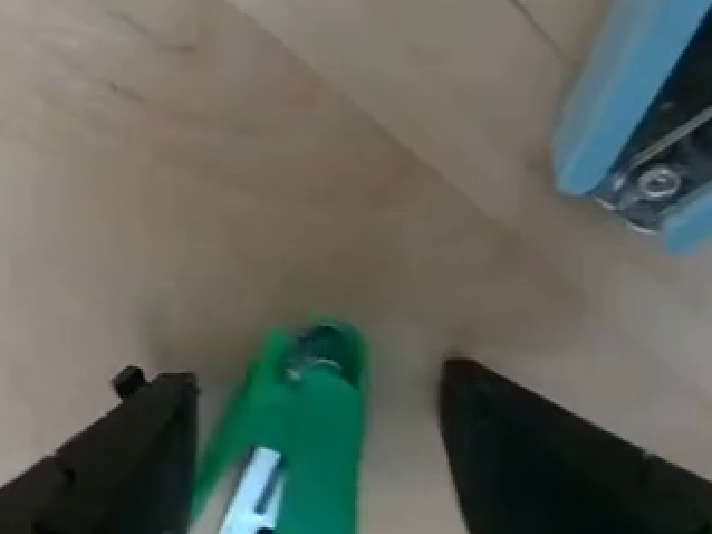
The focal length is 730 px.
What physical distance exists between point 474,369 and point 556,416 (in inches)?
0.60

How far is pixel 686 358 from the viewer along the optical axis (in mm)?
97

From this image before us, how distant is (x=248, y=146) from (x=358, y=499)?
5.5 centimetres

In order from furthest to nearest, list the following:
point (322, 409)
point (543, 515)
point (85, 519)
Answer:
point (322, 409)
point (543, 515)
point (85, 519)

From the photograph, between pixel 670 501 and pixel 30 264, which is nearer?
pixel 670 501

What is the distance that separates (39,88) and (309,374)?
1.96 inches

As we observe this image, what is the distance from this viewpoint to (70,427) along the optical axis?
102 millimetres

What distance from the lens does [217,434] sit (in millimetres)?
104

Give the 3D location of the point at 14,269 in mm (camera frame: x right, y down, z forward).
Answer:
(-46, 0, 91)

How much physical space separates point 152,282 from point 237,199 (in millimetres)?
17

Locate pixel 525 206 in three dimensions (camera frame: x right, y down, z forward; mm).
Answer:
(19, -7, 88)

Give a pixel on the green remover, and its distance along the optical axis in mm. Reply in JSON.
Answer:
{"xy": [293, 463], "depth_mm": 104}

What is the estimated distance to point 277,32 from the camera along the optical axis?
0.08 m

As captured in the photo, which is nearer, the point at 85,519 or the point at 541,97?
the point at 85,519

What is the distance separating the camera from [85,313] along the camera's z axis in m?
0.09

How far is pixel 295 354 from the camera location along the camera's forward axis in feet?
0.32

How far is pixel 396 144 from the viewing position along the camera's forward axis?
0.09 m

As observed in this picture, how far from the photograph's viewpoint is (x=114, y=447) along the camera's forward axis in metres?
0.07
